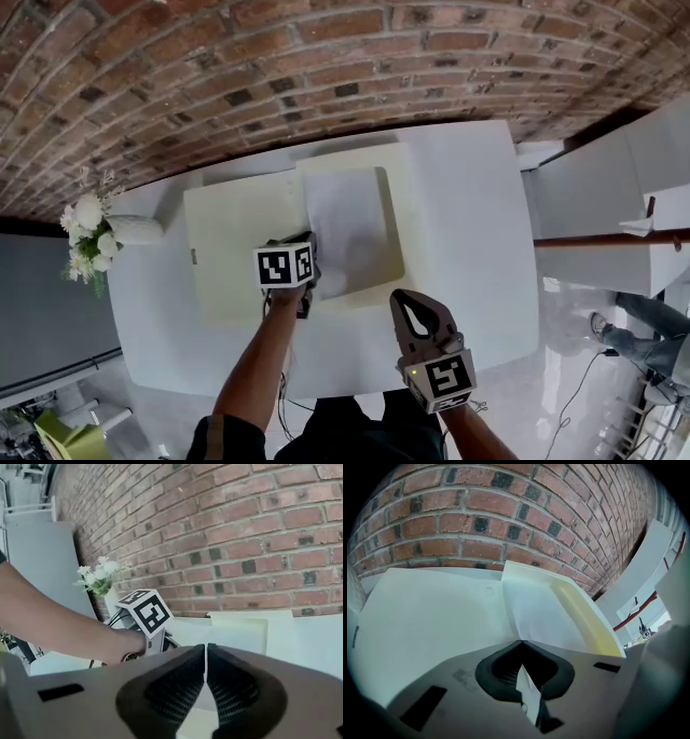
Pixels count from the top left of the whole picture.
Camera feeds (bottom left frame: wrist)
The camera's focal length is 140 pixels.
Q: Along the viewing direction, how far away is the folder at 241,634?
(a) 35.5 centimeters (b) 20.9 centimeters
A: (a) 35.5 centimeters
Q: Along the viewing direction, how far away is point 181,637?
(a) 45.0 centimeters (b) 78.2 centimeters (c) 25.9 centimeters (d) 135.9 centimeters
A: (a) 45.0 centimeters
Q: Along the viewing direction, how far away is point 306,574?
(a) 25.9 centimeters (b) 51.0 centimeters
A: (a) 25.9 centimeters
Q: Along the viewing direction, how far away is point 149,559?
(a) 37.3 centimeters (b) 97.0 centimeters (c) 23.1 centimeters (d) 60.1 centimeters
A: (d) 60.1 centimeters
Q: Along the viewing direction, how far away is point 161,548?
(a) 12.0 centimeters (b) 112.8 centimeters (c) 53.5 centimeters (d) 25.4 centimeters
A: (c) 53.5 centimeters
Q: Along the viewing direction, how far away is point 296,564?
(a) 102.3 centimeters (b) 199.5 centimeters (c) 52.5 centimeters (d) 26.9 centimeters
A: (d) 26.9 centimeters
